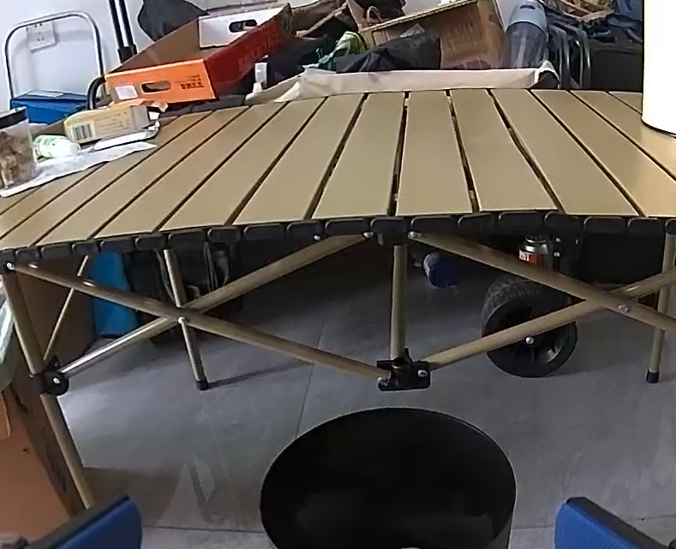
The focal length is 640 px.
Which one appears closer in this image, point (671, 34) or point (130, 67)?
point (671, 34)

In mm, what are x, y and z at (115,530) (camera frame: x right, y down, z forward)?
(-44, 49, 111)

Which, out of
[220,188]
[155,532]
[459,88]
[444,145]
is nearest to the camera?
[220,188]

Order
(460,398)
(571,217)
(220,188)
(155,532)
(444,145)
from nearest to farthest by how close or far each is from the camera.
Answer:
(571,217), (220,188), (444,145), (155,532), (460,398)

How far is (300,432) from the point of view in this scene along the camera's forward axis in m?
1.03

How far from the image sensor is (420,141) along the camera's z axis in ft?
2.11

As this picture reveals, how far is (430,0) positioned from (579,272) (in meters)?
0.67

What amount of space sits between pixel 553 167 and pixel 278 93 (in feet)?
1.94

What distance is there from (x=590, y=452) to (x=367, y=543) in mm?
420

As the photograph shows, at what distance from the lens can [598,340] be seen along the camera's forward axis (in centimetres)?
117.0

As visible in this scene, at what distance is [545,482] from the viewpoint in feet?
2.79

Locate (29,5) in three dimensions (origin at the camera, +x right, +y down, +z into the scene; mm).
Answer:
(-826, -749, 1473)

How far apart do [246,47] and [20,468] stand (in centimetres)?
79.0

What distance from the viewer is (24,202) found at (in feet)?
2.13

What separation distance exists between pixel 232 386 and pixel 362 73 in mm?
608

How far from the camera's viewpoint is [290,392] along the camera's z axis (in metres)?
1.13

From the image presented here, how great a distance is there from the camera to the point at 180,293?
109.1cm

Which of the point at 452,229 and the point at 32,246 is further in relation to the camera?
the point at 32,246

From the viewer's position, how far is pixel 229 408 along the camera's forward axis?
1108mm

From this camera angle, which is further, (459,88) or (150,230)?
(459,88)

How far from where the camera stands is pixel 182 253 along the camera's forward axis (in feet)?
3.68

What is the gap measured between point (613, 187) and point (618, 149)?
131mm

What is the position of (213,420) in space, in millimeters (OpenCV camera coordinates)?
(-218, 253, 1078)
